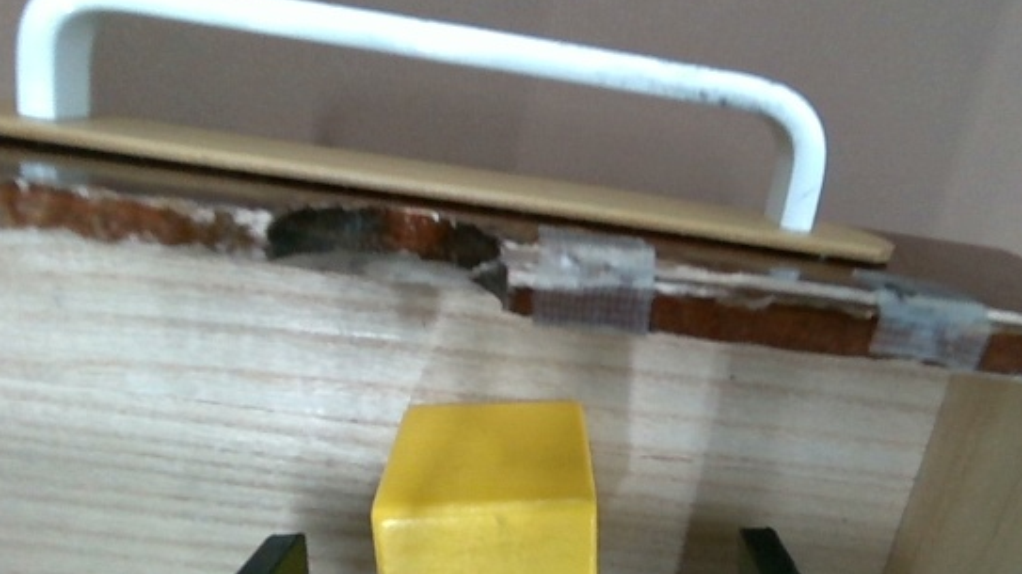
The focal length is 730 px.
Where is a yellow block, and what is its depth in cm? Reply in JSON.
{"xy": [486, 501], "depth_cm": 15.8}
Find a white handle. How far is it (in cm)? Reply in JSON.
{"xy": [61, 19], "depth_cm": 13.9}
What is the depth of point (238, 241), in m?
0.117
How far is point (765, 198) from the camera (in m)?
0.313
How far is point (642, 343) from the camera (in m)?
0.198
